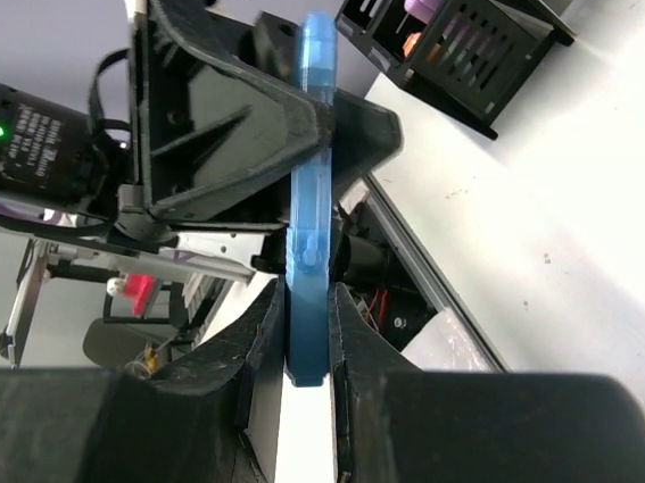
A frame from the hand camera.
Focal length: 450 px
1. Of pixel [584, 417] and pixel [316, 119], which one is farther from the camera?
The more distant is pixel [316, 119].
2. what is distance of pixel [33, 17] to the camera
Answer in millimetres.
514 millimetres.
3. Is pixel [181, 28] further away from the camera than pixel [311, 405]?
No.
